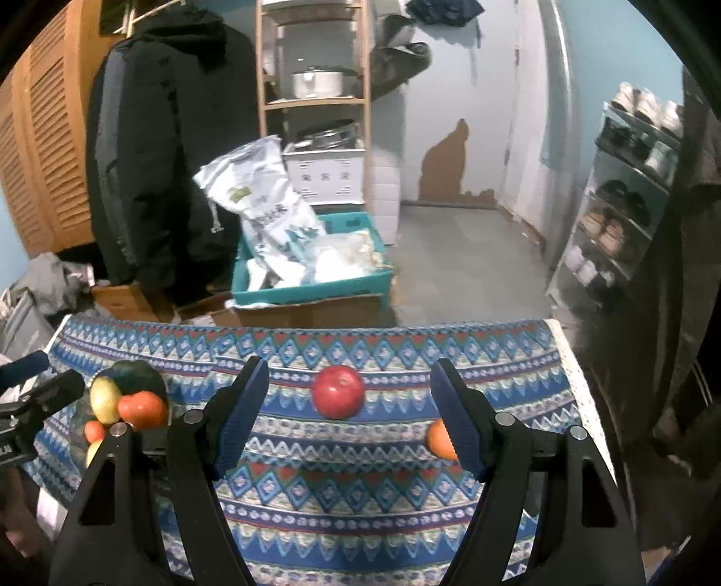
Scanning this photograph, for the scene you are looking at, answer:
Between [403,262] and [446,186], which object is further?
[446,186]

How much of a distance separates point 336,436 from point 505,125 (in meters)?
1.810

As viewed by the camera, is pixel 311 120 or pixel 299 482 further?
pixel 311 120

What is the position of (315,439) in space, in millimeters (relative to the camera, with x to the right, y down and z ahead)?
(-43, 192, 326)

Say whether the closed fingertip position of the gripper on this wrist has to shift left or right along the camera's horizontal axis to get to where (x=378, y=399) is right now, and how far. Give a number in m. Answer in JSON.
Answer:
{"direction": "right", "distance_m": 0.041}

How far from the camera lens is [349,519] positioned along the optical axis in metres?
0.245

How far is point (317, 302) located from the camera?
0.591 meters

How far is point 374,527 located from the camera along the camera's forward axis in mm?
235

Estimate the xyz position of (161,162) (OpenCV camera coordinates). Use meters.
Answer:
(-0.421, -0.291, 0.474)

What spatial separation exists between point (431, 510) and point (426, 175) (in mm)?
1645

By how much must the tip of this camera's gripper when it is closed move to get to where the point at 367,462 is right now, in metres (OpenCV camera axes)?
(0.023, 0.180, 0.175)

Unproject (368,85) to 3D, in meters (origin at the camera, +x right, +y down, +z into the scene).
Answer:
(0.053, -0.544, 0.588)

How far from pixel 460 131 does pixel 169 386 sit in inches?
68.28

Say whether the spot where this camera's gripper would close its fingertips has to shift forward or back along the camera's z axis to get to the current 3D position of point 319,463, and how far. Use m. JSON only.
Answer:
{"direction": "forward", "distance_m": 0.173}

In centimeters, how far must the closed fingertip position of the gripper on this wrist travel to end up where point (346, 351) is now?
28.8

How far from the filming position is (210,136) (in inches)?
20.69

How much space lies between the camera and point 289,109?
854 millimetres

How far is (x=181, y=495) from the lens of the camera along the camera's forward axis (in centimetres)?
4.3

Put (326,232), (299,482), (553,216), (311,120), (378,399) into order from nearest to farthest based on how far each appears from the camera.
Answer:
(299,482) → (378,399) → (326,232) → (311,120) → (553,216)

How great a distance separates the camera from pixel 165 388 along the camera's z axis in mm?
319

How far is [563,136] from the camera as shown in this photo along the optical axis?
0.887 metres

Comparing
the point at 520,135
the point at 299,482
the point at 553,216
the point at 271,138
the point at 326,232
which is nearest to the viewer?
the point at 299,482

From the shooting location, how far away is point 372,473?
29.3 cm

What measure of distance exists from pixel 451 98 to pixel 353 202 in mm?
1071

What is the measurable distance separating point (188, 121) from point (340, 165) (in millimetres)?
418

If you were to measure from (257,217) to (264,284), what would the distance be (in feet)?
0.522

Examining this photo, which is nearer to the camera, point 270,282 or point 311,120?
point 270,282
